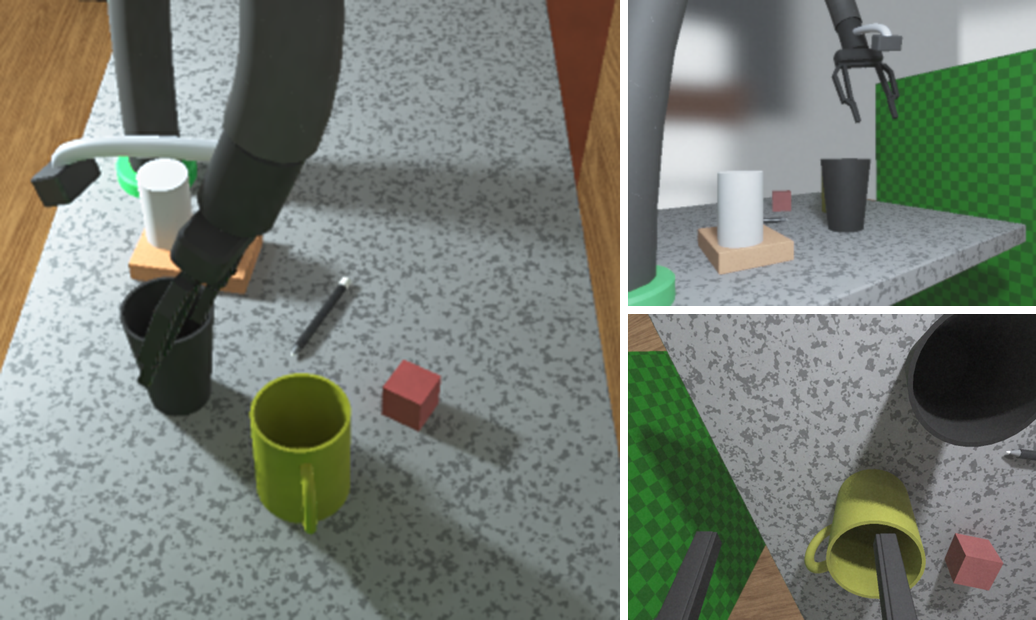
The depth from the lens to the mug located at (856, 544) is 301 millimeters.
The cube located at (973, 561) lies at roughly 291 millimeters from the camera.
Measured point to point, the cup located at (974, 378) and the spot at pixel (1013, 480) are 125 millimeters apart.
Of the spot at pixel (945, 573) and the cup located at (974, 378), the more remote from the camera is the spot at pixel (945, 573).
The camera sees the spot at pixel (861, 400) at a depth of 279 millimeters.
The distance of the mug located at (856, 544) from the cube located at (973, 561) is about 121 millimeters.
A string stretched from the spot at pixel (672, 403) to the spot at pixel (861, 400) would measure 552 millimeters.
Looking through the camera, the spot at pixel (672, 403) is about 653 millimeters away.
